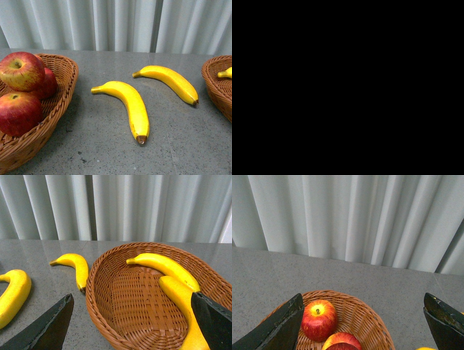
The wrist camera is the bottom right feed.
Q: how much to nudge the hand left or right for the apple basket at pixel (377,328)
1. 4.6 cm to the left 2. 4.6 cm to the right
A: 2. 4.6 cm to the right
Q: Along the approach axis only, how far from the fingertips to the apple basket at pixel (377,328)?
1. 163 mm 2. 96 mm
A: 2. 96 mm
